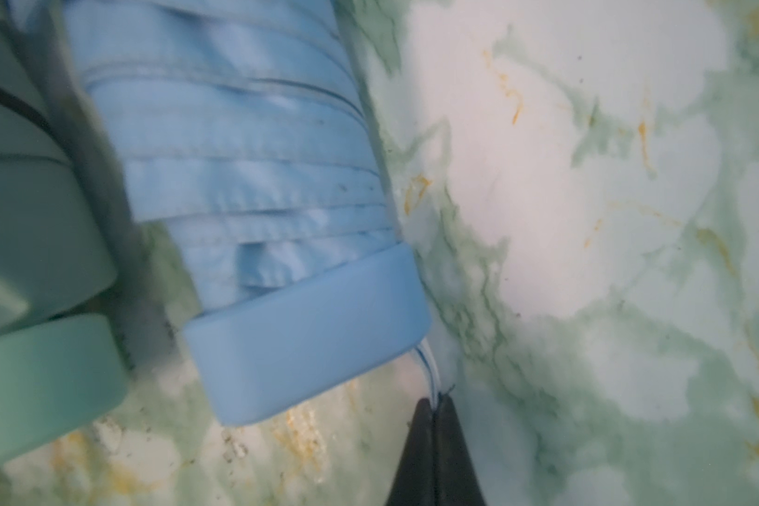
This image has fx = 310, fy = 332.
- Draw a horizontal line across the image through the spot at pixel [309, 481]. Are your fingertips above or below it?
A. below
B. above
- B
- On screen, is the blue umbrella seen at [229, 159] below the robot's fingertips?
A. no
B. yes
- A
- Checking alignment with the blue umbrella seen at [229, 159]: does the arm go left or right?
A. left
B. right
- A
